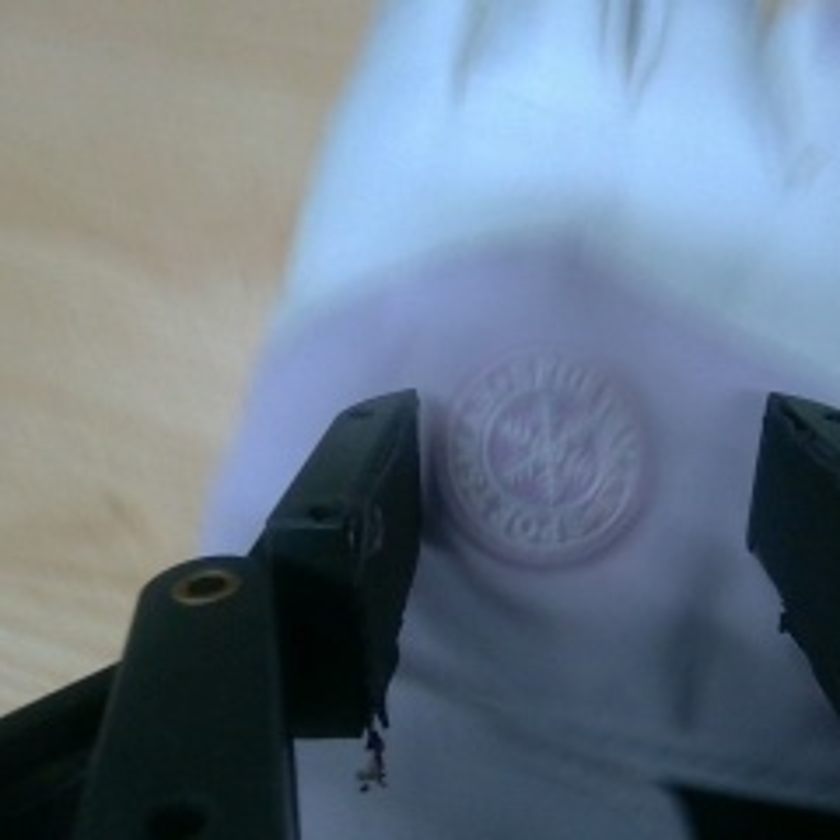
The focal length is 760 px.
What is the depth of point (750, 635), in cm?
10.3
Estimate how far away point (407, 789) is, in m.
0.097
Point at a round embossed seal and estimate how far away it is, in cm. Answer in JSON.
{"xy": [544, 460], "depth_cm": 10.5}
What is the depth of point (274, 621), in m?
0.064
